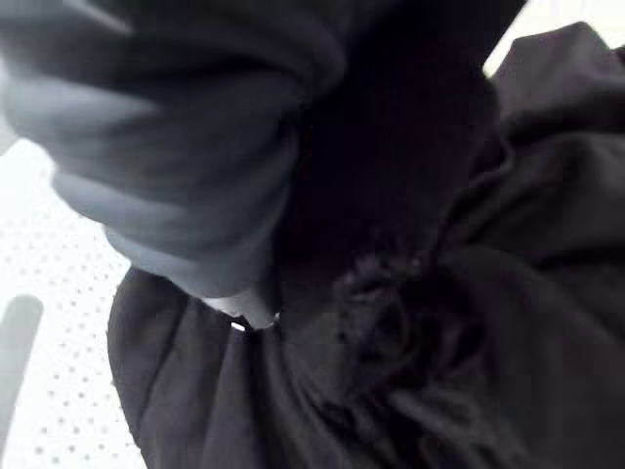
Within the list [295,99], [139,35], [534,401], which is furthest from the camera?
[534,401]

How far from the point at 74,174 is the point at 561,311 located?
165mm

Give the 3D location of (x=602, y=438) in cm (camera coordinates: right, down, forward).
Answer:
(10.0, 6.2, 9.9)

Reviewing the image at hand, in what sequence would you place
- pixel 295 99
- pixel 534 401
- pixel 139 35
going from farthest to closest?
pixel 534 401, pixel 295 99, pixel 139 35

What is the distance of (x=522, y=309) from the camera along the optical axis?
0.123m

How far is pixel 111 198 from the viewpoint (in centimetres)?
7.0

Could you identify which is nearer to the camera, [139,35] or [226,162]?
[139,35]

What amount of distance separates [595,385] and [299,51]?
0.467ft

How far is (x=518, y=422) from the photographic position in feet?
0.360

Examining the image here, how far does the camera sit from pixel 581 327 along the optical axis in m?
0.116

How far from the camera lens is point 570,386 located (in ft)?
0.356

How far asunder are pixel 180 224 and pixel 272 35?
0.043 m

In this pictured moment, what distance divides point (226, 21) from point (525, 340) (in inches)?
5.54

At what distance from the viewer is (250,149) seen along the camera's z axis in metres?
0.067

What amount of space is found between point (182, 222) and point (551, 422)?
137 mm

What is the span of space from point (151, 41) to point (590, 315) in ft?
0.551

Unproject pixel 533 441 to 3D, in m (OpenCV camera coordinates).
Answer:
(0.082, 0.066, 0.106)

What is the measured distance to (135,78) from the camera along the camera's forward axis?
1.95 inches

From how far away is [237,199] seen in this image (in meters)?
0.071

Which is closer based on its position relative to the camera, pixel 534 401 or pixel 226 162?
pixel 226 162

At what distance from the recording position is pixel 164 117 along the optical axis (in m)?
0.054

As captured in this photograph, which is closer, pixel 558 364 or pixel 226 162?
pixel 226 162

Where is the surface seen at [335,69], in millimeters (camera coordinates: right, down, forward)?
(8, -38, 65)
